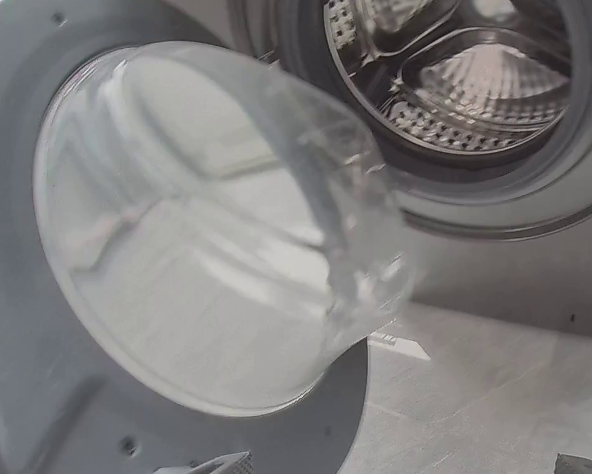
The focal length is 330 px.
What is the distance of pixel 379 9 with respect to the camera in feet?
1.78

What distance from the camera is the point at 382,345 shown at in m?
0.65

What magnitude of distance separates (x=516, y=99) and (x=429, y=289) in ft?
1.25

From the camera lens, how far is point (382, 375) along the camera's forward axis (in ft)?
1.97

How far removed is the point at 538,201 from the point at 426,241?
19.2cm

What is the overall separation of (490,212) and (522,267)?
10.4cm

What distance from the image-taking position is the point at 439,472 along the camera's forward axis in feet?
1.32

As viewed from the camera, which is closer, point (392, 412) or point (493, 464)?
point (493, 464)

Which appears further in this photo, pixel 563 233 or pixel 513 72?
pixel 513 72

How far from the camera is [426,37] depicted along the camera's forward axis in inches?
20.52

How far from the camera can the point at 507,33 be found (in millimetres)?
418

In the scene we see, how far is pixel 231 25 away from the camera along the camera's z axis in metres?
0.38

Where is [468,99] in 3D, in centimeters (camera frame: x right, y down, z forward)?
(29.5, -26.3, 52.9)

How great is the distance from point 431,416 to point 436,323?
19.7 centimetres

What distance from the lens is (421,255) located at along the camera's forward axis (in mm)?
507

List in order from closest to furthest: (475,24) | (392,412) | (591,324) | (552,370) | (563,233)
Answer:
(563,233) < (591,324) < (552,370) < (475,24) < (392,412)

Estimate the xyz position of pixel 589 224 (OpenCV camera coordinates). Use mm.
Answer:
(300, -26, 256)

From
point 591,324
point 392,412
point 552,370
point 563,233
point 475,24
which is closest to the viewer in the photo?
point 563,233

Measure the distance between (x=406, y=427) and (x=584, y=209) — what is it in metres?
0.46

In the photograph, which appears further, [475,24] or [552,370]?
[475,24]

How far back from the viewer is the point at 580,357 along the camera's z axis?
370 mm

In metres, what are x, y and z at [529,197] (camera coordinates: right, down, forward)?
(0.246, -0.052, 0.297)

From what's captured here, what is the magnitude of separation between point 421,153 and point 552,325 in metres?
0.35
